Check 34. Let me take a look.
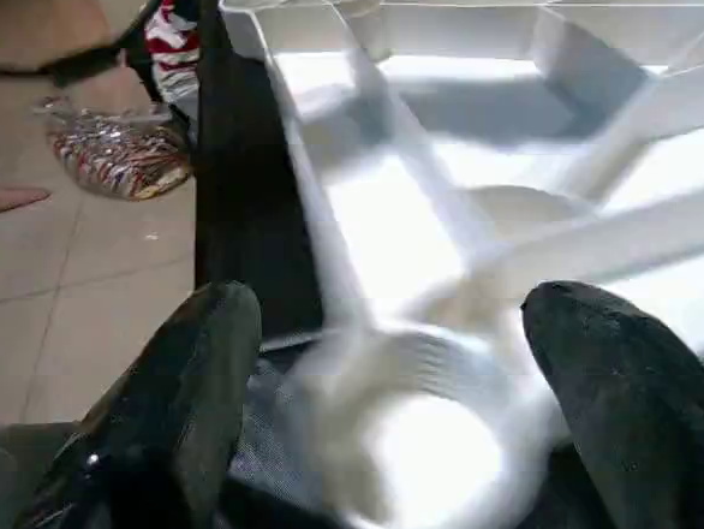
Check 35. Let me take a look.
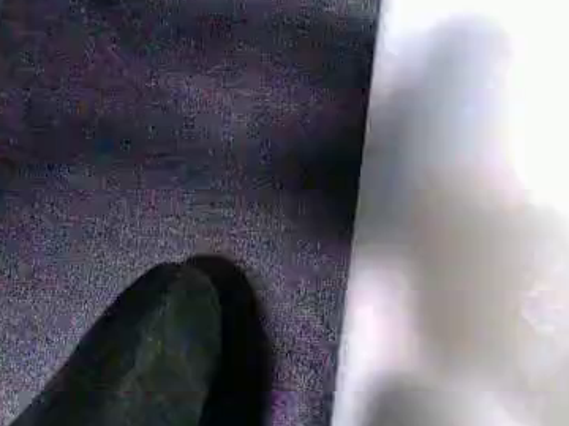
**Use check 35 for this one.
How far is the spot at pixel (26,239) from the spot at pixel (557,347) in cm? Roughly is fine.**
The segment joining the spot at pixel (26,239) and the spot at pixel (557,347) has a length of 9 cm.

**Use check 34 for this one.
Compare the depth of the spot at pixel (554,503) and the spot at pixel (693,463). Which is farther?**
Comparing how far the spot at pixel (554,503) and the spot at pixel (693,463) are from the camera, the farther is the spot at pixel (554,503).

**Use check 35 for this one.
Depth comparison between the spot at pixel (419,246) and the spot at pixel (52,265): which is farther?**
From the camera's viewpoint, the farther of the spot at pixel (419,246) and the spot at pixel (52,265) is the spot at pixel (52,265).

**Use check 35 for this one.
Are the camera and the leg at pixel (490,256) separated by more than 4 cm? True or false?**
True

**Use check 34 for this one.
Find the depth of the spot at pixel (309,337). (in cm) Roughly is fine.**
The camera's distance to the spot at pixel (309,337) comes out to 17 cm.

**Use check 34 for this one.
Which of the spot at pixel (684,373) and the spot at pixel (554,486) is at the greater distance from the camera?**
Ranking the spot at pixel (684,373) and the spot at pixel (554,486) by depth, the farther comes out as the spot at pixel (554,486).

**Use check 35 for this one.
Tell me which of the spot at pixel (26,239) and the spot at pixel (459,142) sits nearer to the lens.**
Of the two, the spot at pixel (26,239) and the spot at pixel (459,142), the one nearest the camera is the spot at pixel (459,142).

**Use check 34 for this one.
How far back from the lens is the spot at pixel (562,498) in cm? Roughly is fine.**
In camera coordinates, the spot at pixel (562,498) has a depth of 13 cm.

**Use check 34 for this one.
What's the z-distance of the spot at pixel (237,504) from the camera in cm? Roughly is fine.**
As far as I can tell, the spot at pixel (237,504) is 13 cm from the camera.

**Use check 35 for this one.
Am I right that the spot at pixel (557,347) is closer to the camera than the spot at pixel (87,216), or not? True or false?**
True

